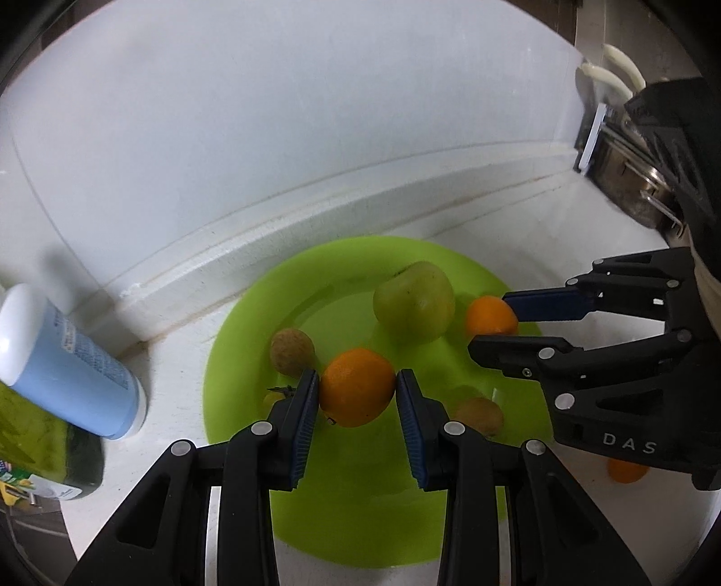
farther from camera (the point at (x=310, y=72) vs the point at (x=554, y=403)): point at (x=310, y=72)
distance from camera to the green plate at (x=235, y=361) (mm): 157
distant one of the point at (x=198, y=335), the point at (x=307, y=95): point at (x=198, y=335)
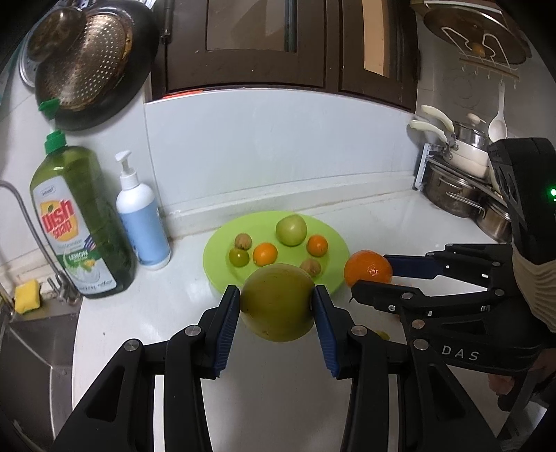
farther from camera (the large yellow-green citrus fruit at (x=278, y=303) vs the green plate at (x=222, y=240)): green plate
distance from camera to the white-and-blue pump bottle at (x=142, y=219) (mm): 246
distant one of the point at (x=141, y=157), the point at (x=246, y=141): point at (x=246, y=141)
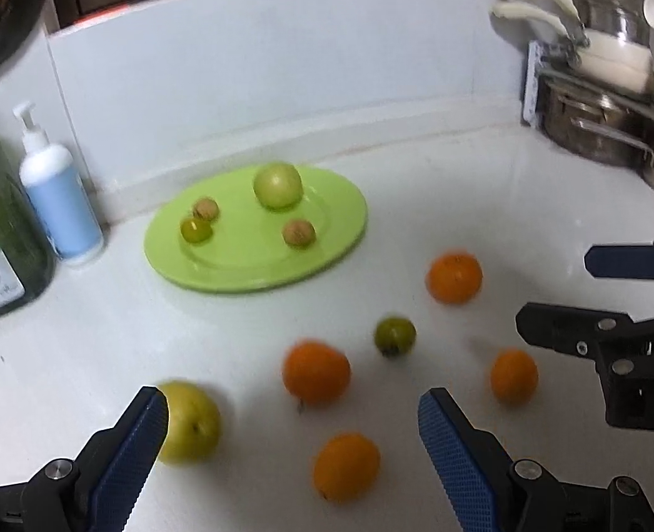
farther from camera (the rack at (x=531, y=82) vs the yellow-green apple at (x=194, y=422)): rack
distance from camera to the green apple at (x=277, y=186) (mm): 371
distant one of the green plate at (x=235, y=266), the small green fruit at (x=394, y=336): green plate
